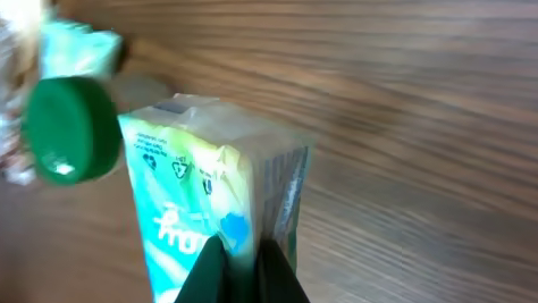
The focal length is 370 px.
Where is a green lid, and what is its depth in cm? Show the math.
Location: (70, 129)
Edge pixels: (61, 77), (81, 180)
Span in the image = sqrt((81 - 61)**2 + (180 - 77)**2) = 105 px
Real span ~ 6.1 cm
Depth = focal length * real span / span in the image = 370 * 6.1 / 105 = 21.5 cm
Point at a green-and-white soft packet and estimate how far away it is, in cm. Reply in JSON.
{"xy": [219, 162], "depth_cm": 8.4}
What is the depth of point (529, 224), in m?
0.18
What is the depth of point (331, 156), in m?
0.23
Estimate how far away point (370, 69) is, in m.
0.21
